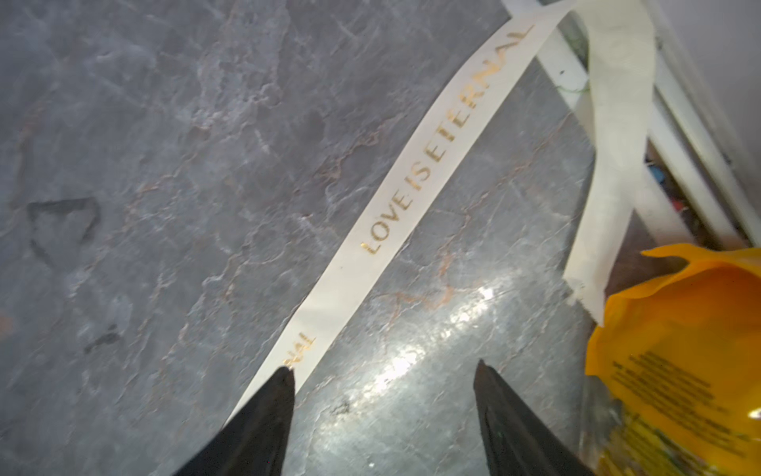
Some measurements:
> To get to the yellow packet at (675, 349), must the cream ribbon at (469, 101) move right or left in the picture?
right
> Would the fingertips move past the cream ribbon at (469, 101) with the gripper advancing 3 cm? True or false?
false
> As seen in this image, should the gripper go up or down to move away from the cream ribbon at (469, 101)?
down
